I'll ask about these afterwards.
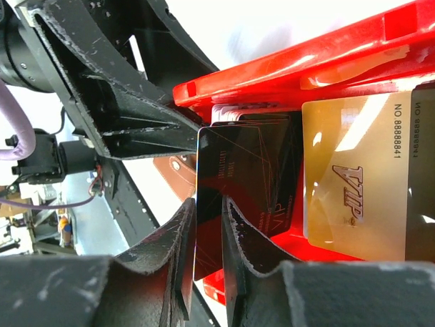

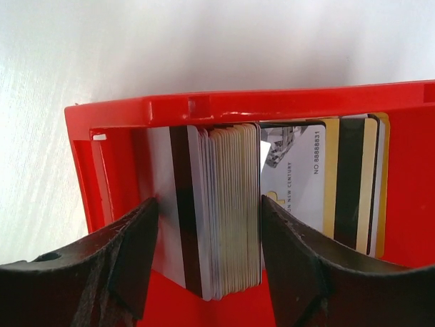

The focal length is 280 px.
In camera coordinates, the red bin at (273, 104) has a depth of 10.5 cm.
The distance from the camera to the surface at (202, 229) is 13.1 cm.
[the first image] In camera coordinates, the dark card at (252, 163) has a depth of 15.0 cm.
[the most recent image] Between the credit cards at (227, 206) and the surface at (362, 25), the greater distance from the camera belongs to the surface at (362, 25).
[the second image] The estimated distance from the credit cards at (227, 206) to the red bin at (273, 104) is 5.3 cm.
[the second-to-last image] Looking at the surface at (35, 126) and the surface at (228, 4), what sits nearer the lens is the surface at (228, 4).
